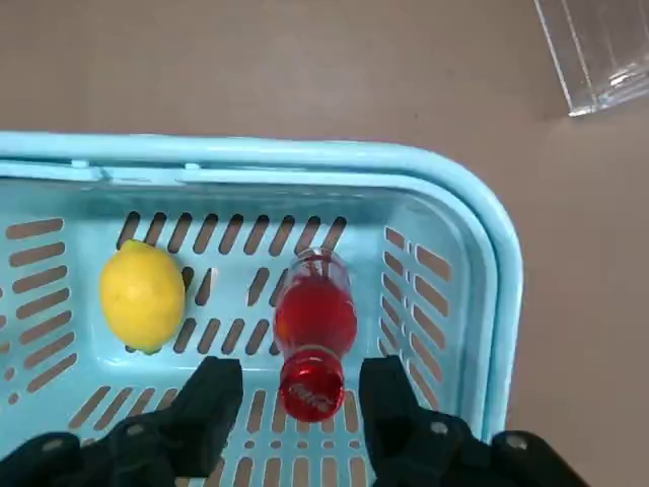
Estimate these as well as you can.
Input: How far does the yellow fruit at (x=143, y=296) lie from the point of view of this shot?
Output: Close to 28.6 cm.
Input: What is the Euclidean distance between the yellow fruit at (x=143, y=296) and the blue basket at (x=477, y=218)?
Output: Close to 23.7 cm.
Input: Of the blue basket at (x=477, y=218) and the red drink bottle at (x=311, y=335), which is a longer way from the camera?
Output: It would be the red drink bottle.
